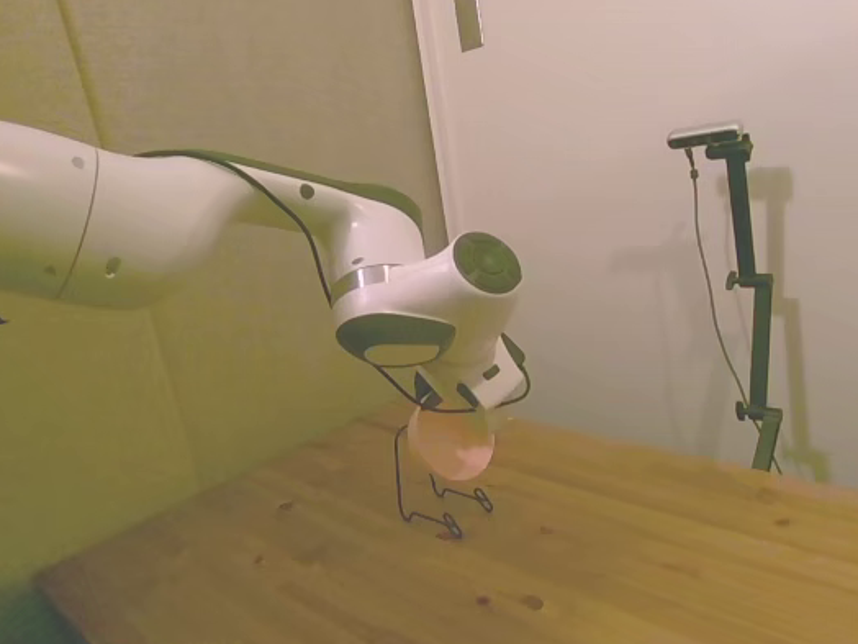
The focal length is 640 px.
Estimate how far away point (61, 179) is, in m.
0.39
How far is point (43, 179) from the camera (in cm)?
38.8
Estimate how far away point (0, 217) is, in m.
0.38
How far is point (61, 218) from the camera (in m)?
0.39
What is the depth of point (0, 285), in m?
0.41
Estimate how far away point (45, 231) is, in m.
0.39
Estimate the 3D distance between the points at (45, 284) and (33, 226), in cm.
4.2
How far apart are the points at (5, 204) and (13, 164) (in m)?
0.02
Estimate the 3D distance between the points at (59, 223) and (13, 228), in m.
0.02
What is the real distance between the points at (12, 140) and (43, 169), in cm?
2.4
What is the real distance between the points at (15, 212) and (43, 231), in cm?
1.7
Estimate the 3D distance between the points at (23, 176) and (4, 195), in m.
0.02
